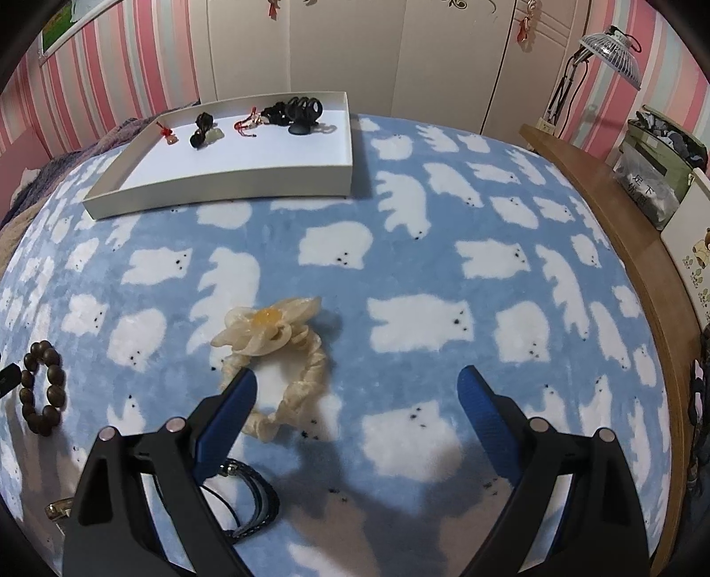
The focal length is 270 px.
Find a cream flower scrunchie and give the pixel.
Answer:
(275, 355)

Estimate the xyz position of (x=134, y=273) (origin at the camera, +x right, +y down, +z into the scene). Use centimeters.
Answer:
(-19.6, -1.6, 18.3)

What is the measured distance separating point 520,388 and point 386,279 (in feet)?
0.418

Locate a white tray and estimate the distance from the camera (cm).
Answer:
(221, 187), 21.7 cm

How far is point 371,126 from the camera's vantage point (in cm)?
33.4

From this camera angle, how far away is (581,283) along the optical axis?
8.31 inches

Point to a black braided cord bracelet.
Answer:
(255, 496)

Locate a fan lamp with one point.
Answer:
(612, 53)

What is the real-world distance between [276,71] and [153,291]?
1008 mm

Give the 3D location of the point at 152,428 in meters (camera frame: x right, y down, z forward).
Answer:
(-0.131, 0.088, 0.123)

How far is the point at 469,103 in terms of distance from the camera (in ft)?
2.779

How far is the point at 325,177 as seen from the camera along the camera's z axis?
223 millimetres

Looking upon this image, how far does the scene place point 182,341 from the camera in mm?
158

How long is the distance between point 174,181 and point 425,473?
306 millimetres

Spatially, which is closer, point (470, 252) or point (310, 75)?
point (470, 252)

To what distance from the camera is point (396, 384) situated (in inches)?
6.22

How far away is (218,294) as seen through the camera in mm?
181

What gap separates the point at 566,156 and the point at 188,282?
711 mm

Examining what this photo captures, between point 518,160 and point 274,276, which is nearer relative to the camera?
point 274,276

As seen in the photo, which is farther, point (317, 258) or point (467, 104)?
point (467, 104)

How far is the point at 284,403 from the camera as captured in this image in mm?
131
